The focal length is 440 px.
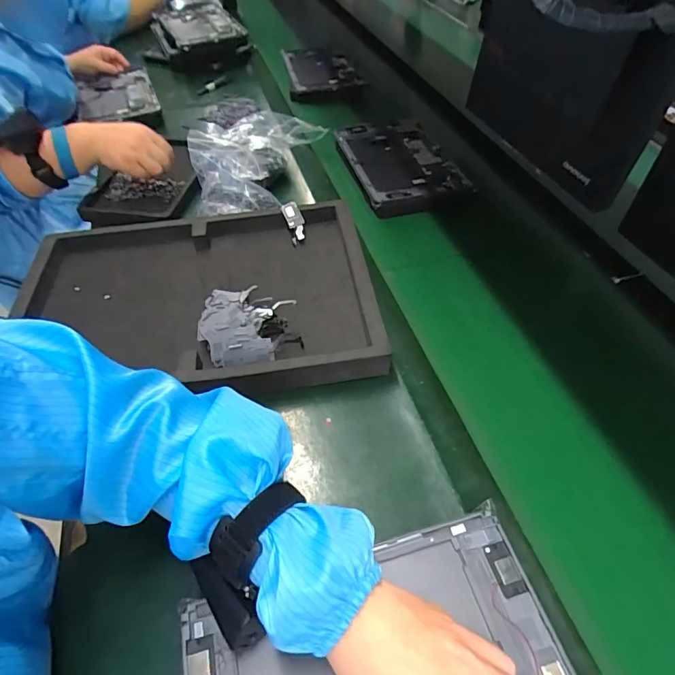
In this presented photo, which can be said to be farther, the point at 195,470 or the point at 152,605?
the point at 152,605

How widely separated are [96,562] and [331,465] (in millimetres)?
216

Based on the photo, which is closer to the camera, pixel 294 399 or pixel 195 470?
pixel 195 470

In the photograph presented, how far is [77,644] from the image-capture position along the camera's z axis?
335 millimetres

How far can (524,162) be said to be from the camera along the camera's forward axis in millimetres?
747

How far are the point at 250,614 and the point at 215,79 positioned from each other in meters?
1.070

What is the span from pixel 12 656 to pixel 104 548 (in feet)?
0.347

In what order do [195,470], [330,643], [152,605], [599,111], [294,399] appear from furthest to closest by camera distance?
[599,111] > [294,399] > [152,605] > [195,470] > [330,643]

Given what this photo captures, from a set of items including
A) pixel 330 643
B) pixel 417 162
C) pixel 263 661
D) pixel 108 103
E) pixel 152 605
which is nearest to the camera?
pixel 330 643

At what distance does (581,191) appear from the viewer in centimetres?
66.4

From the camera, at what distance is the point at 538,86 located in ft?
2.205

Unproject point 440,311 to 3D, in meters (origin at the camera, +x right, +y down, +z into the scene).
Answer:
(0.129, -0.033, 0.551)

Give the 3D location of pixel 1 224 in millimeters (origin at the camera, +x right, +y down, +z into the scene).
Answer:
(-619, -208, 810)

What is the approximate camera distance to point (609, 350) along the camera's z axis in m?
0.673

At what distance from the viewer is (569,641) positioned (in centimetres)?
32.7

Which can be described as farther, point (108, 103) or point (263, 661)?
point (108, 103)

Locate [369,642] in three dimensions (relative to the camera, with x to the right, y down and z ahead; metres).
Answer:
(0.018, 0.172, 0.247)

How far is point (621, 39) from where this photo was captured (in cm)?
51.3

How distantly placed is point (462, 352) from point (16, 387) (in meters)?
0.413

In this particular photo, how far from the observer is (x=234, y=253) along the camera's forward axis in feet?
1.943

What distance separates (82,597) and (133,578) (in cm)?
4.0

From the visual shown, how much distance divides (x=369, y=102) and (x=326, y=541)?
100.4 centimetres

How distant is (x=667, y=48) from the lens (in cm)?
50.1
